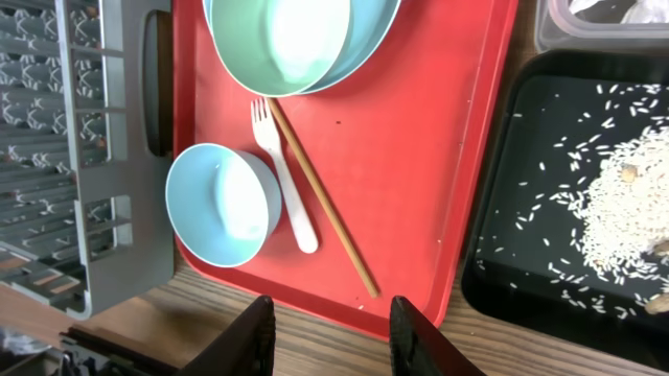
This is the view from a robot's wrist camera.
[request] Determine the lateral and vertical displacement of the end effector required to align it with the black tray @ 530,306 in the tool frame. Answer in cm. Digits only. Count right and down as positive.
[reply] [+15.6, +12.5]
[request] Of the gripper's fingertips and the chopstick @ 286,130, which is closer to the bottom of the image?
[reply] The gripper's fingertips
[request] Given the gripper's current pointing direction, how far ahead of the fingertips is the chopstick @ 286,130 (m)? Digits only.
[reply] 0.237
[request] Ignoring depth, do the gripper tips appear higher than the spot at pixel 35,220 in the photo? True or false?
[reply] False
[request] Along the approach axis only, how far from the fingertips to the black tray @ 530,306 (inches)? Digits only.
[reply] 5.2
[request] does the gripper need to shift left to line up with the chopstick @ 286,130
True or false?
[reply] True
